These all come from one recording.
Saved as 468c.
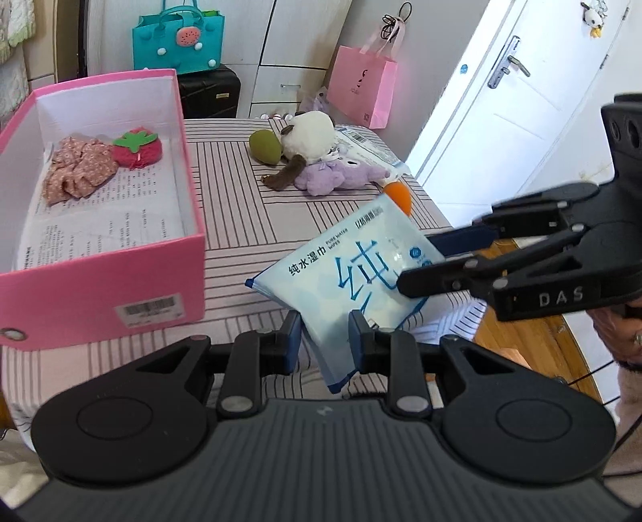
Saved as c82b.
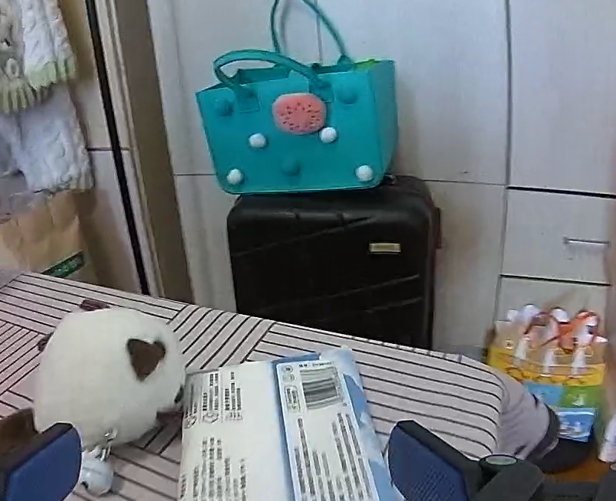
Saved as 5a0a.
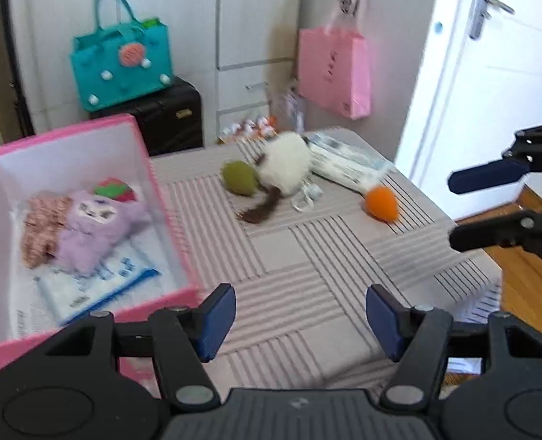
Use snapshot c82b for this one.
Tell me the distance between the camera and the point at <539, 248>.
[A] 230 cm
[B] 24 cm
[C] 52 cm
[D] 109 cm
[D]
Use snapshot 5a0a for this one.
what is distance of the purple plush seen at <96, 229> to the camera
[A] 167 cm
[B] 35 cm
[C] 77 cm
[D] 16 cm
[B]
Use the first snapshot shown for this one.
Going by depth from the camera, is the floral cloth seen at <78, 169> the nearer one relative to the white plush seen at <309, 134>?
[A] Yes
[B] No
[A]
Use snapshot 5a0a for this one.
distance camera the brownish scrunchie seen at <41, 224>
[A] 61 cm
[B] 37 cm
[B]
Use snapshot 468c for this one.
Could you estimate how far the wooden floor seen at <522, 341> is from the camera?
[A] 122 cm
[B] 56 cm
[A]
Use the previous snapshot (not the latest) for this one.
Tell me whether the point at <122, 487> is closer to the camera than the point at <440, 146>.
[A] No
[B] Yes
[B]
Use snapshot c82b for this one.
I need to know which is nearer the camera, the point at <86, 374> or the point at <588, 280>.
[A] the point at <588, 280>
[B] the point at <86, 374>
[B]
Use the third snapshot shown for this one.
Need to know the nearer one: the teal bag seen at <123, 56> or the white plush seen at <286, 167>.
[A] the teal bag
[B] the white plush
[B]
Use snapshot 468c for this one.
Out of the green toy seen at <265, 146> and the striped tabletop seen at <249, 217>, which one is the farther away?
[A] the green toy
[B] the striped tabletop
[A]
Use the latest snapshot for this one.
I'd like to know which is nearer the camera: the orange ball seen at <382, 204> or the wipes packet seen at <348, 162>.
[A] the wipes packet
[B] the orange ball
[B]
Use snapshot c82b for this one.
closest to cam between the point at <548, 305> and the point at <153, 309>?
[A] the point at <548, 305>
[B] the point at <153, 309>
[B]
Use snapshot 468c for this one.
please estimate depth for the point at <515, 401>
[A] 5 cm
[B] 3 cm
[A]
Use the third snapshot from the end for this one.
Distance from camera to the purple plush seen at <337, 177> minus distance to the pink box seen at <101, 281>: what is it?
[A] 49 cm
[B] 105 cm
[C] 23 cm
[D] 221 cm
[C]
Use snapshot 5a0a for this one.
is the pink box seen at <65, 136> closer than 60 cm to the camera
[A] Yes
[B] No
[A]
